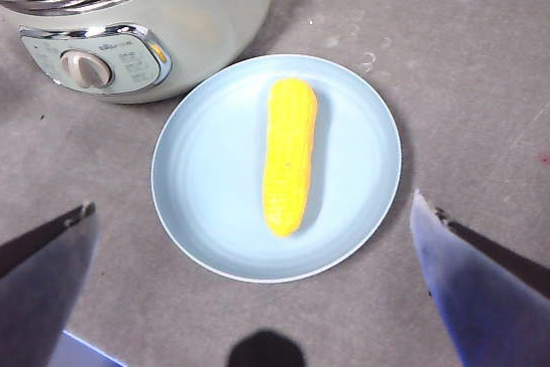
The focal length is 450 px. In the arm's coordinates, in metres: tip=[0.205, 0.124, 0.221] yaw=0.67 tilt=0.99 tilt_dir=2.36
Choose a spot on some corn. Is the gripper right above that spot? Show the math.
Corn: pixel (290, 153)
Spot straight below the gripper: (311, 343)
Gap right in the picture ≈ -0.005 m
Gap up in the picture ≈ 0.124 m
Picture right, in the arm's axes = (cos(yaw), sin(yaw)) = (cos(0.67), sin(0.67)) = (0.784, 0.621)
Picture up, in the arm's axes = (-sin(yaw), cos(yaw)) = (-0.621, 0.784)
Move = gap right × picture right + gap up × picture up = -0.005 × (0.784, 0.621) + 0.124 × (-0.621, 0.784) = (-0.081, 0.094) m
New position = tip + move = (0.205, 0.124) + (-0.081, 0.094) = (0.124, 0.218) m
Distance to move = √((-0.081)² + 0.094²) = 0.124 m
Lined up (within 0.02 m)? 0.124 ≥ 0.02, so no
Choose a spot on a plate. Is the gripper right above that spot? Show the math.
Plate: pixel (222, 188)
Spot straight below the gripper: (311, 343)
Gap right in the picture ≈ -0.065 m
Gap up in the picture ≈ 0.116 m
Picture right, in the arm's axes = (cos(yaw), sin(yaw)) = (cos(0.67), sin(0.67)) = (0.784, 0.621)
Picture up, in the arm's axes = (-sin(yaw), cos(yaw)) = (-0.621, 0.784)
Move = gap right × picture right + gap up × picture up = -0.065 × (0.784, 0.621) + 0.116 × (-0.621, 0.784) = (-0.123, 0.051) m
New position = tip + move = (0.205, 0.124) + (-0.123, 0.051) = (0.082, 0.175) m
Distance to move = √((-0.123)² + 0.051²) = 0.133 m
Lined up (within 0.02 m)? 0.133 ≥ 0.02, so no
